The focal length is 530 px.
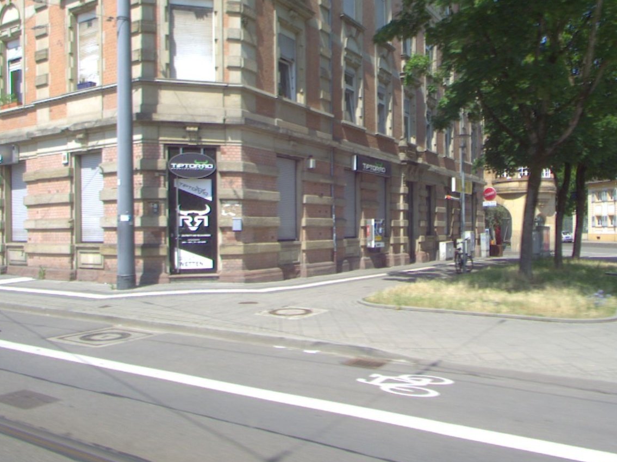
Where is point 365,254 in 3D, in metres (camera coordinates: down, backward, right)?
(0.85, -19.75, 2.11)

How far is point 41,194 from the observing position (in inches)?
616

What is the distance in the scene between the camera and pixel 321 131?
16972mm

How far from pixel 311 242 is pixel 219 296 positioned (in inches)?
211

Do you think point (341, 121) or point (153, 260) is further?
point (341, 121)

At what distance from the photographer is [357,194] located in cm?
1967

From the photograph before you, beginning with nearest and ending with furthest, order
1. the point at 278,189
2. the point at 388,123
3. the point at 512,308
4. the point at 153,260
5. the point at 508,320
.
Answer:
the point at 508,320 < the point at 512,308 < the point at 153,260 < the point at 278,189 < the point at 388,123

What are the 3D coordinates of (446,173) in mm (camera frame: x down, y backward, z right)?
(-2814, -26816, 7036)

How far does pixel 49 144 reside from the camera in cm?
1544

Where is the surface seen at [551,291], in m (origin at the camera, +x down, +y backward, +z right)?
(1.32, -11.84, 5.51)

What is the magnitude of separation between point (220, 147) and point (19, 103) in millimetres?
7085

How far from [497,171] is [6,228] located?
50.9ft

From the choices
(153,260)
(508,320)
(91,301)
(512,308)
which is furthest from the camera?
(153,260)

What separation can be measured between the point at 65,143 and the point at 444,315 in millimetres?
11434

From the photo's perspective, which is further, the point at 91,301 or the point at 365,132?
the point at 365,132

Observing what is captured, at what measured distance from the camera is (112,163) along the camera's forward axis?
13862 mm

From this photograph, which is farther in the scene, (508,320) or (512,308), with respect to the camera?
(512,308)

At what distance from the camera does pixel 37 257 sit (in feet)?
52.7

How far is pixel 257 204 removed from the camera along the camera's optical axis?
564 inches

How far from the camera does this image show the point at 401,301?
34.3 ft

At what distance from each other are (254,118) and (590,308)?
9.06m

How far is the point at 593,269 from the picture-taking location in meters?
19.1

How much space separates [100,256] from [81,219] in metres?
1.35
